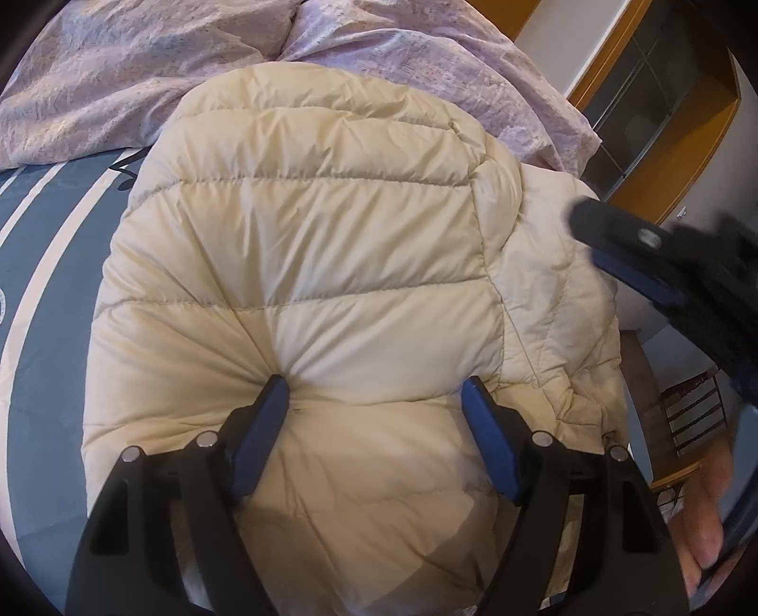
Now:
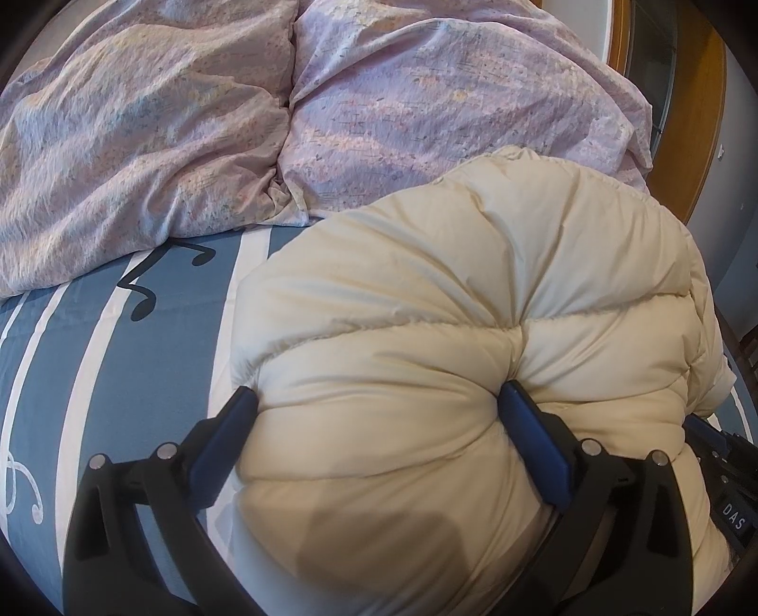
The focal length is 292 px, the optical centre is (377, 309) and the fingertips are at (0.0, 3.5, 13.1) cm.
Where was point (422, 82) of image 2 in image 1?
[368, 72]
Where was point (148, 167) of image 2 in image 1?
[161, 86]
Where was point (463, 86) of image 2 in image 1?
[397, 81]
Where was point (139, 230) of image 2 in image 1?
[137, 131]
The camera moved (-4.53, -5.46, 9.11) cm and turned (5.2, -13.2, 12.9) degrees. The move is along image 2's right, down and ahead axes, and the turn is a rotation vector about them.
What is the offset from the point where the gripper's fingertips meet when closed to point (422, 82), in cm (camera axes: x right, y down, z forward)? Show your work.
Match in image 1: (368, 72)
Lens distortion: too large to triangulate
Depth by eye ≈ 18.9 cm
Right of the camera ≈ 3.8 cm
Down from the camera ≈ -19.1 cm
From the fingertips = (right, down, depth) - fingertips = (3.8, -19.1, 18.9) - (0.0, 3.5, 13.1) = (3.8, -22.6, 5.8) cm
Between the fingers? no
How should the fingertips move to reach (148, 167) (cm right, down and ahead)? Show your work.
Match in image 1: (161, 86)
Lens distortion: too large to triangulate
Depth by eye ≈ 17.6 cm
Right of the camera ≈ -20.5 cm
Down from the camera ≈ -12.7 cm
From the fingertips = (right, down, depth) - fingertips = (-20.5, -12.7, 17.6) - (0.0, 3.5, 13.1) = (-20.5, -16.2, 4.5) cm
Between the fingers? no
